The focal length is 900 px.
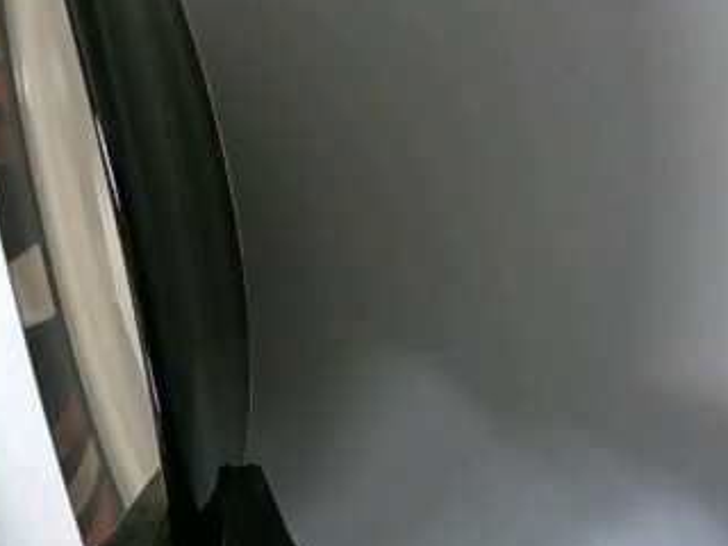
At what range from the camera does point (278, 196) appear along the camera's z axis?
0.20 meters

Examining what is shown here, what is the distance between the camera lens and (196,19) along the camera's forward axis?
22.0 cm

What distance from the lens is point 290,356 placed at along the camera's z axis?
0.677 ft

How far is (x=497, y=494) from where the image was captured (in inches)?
6.67

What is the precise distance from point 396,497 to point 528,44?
9.2cm

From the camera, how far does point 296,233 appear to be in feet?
0.66

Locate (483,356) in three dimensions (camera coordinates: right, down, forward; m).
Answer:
(0.022, 0.016, 0.169)

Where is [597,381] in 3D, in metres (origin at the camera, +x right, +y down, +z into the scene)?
(0.038, 0.018, 0.154)

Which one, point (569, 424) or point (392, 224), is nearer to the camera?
point (569, 424)

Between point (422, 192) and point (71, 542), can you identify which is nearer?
point (422, 192)

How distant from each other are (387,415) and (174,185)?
8.0 centimetres

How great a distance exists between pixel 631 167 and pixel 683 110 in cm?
1.1

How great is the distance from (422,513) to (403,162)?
71 mm

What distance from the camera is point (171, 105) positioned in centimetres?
13.3

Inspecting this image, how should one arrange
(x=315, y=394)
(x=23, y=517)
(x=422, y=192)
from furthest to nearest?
1. (x=23, y=517)
2. (x=315, y=394)
3. (x=422, y=192)

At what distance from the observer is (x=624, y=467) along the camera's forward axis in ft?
0.50

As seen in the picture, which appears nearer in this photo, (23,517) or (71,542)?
(71,542)

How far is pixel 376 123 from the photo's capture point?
183 millimetres

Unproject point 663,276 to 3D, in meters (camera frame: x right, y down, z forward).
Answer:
(0.046, 0.001, 0.146)

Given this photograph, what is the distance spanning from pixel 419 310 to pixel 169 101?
0.07 m

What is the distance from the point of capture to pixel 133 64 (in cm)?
11.6

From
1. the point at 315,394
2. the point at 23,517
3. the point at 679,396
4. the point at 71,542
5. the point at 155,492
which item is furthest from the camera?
the point at 23,517

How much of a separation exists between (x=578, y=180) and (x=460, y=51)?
0.03 m
